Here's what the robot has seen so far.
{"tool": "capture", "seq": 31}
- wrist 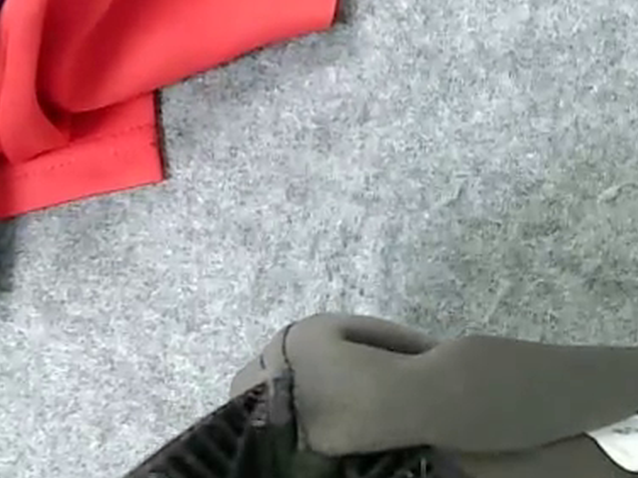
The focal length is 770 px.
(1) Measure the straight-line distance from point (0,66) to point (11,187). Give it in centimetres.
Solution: About 5.4 cm
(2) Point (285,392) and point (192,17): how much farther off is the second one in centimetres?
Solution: About 8.9 cm
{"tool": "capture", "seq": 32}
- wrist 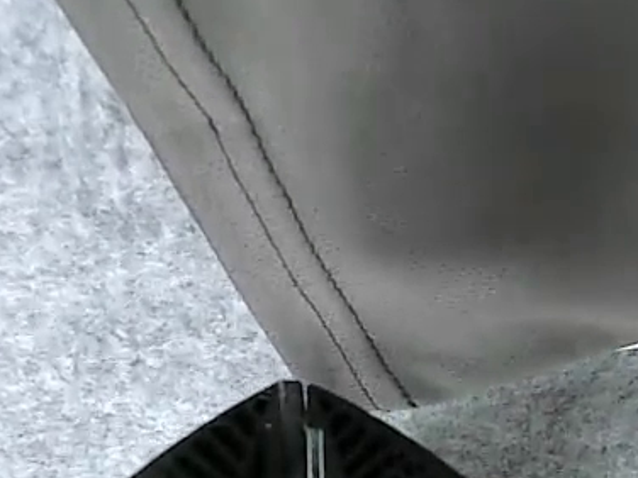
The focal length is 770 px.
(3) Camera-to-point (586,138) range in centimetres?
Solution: About 14.1 cm
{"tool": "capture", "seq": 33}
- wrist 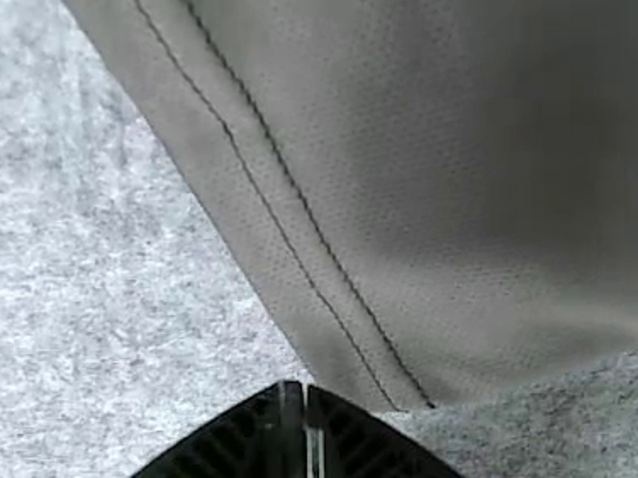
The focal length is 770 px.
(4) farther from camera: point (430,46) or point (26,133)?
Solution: Point (26,133)
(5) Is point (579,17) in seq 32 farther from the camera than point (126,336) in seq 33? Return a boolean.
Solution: False
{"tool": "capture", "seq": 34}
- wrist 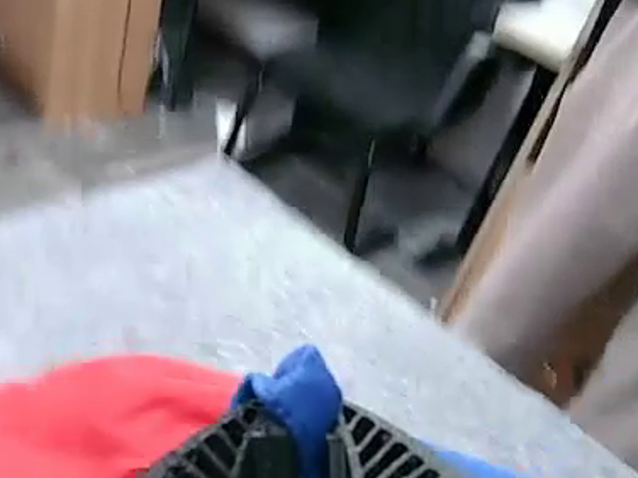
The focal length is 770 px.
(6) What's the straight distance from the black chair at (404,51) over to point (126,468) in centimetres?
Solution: About 146.1 cm
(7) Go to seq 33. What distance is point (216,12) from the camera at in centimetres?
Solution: About 12.3 cm
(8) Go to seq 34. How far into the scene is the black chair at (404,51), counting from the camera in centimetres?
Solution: About 175.1 cm
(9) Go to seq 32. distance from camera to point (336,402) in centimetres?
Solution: About 12.3 cm
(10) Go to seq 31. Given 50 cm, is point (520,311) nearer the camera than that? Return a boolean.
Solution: True
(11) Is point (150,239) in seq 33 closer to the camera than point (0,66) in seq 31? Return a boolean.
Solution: True
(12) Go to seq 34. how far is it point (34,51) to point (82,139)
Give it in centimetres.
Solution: About 23.1 cm
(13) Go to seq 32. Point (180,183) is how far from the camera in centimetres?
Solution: About 14.8 cm
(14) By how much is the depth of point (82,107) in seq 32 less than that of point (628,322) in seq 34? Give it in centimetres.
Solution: 63.5 cm
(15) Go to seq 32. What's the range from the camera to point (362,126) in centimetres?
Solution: About 13.4 cm
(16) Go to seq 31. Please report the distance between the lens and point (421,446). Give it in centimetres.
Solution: About 11.4 cm
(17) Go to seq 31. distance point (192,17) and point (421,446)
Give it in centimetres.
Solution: About 14.5 cm
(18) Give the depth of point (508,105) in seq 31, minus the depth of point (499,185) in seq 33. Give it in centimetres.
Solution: 9.2 cm
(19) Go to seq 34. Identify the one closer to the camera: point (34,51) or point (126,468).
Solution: Point (126,468)
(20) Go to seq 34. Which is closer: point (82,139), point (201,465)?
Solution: Point (201,465)
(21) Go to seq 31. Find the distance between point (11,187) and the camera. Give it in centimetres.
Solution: About 23.8 cm
